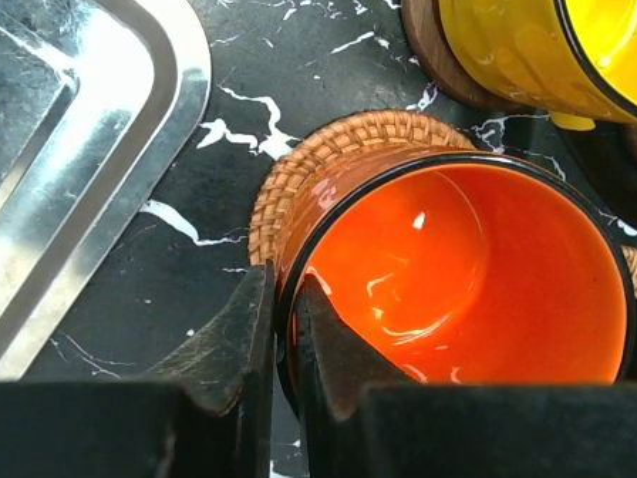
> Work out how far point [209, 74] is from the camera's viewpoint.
19.0 cm
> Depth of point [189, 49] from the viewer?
18.6 cm
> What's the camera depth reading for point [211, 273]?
22.1 cm
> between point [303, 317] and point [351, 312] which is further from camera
point [351, 312]
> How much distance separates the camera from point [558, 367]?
15.3 cm
